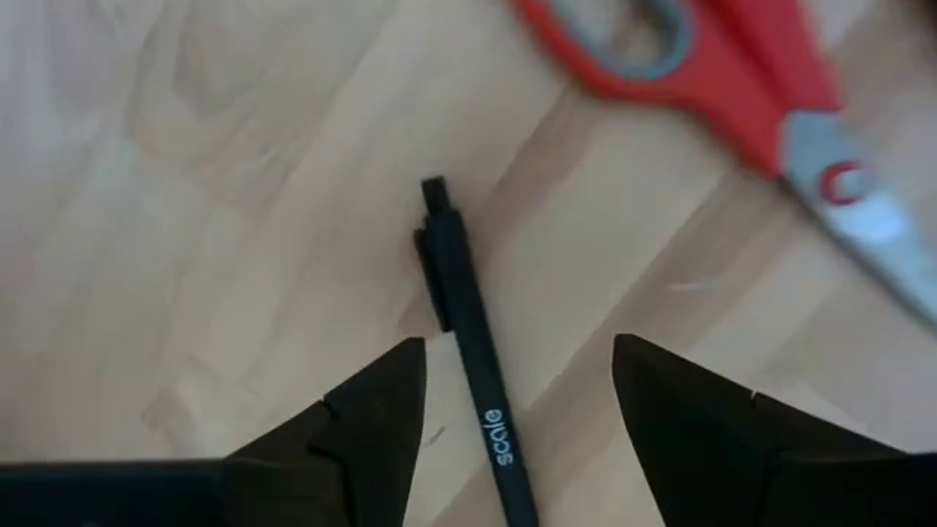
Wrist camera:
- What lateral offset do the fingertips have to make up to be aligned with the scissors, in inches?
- 2.0 inches right
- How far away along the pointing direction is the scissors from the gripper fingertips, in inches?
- 0.7 inches
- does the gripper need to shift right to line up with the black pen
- no
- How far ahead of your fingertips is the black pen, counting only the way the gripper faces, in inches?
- 0.7 inches
